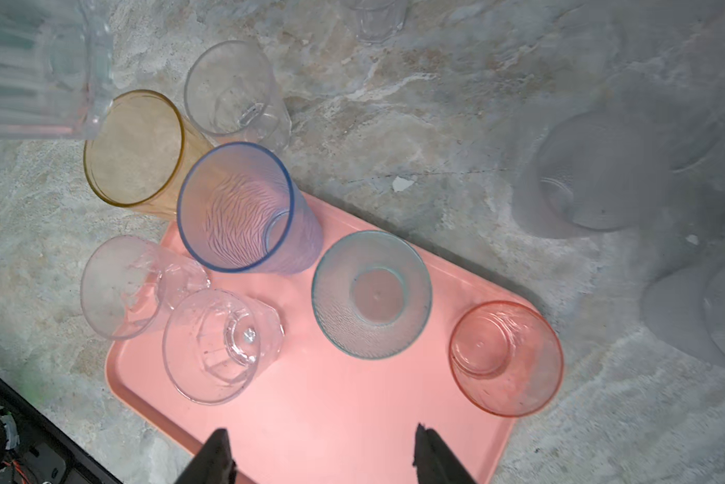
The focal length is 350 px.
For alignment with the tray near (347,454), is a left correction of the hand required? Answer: no
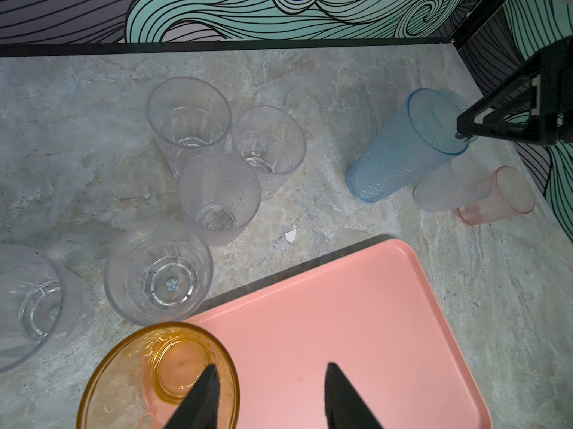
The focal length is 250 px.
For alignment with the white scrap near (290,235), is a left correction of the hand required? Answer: no
